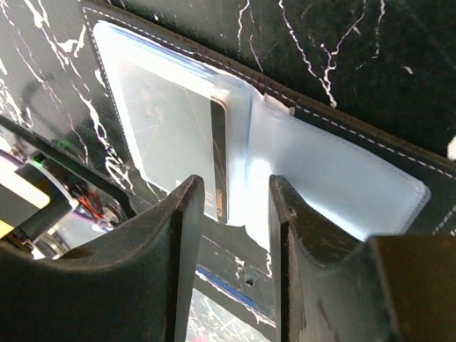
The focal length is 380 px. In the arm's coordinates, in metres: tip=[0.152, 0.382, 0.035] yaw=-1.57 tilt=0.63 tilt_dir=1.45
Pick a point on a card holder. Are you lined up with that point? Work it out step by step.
Card holder: pixel (386, 189)
Where the gripper would land, going straight down: (246, 168)
Offset right in the image ~ 0.052 m
Offset up in the image ~ 0.024 m (measured parallel to the ground, though from here the point appears below the landing spot)
Image right, in the arm's axes = (cos(yaw), sin(yaw)) = (cos(-1.57), sin(-1.57)) = (0.001, -1.000)
Image up, in the arm's axes = (-sin(yaw), cos(yaw)) = (1.000, 0.001)
Move = offset right * image right + offset up * image up = 0.052 * (0.001, -1.000) + 0.024 * (1.000, 0.001) = (0.024, -0.052) m
Target = tip + move = (0.152, 0.382) + (0.024, -0.052) = (0.176, 0.330) m
Length of the move = sqrt(0.024**2 + (-0.052)**2) = 0.057 m
Lined up (within 0.02 m)? 0.057 >= 0.02, so no
